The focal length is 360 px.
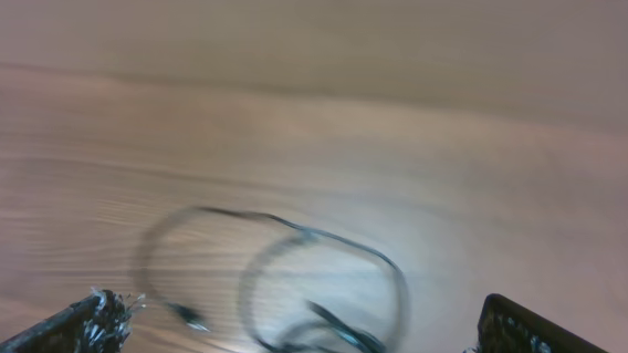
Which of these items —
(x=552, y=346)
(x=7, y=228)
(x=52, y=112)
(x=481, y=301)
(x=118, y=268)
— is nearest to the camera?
(x=552, y=346)

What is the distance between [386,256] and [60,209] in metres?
0.481

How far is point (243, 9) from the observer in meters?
0.444

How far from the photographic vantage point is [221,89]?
599mm

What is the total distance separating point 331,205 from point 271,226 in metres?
0.088

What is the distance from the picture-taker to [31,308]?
1.530 ft

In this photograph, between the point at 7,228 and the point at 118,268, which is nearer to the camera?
the point at 118,268

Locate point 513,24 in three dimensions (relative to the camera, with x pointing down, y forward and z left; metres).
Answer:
(-0.169, 0.403, -0.223)

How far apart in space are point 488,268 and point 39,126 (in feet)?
2.382

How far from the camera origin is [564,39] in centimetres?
41.0

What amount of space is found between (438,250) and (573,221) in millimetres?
182

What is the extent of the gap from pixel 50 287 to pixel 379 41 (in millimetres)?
550

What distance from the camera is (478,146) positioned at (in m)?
0.526

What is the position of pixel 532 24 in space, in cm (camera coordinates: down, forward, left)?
(-16.8, 40.0, -24.2)

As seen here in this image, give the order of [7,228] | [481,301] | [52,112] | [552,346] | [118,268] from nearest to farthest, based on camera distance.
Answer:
1. [552,346]
2. [481,301]
3. [118,268]
4. [7,228]
5. [52,112]

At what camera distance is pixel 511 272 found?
451 millimetres

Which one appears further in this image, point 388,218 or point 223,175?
point 223,175

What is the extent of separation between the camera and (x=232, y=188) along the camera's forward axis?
0.522 meters

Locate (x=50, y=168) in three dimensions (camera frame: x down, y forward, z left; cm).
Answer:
(-1.2, 55.5, 41.9)

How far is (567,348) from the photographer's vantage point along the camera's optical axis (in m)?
0.068

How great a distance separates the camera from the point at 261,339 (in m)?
0.436

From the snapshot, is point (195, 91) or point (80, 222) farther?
point (195, 91)

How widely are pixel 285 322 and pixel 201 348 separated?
0.108 m
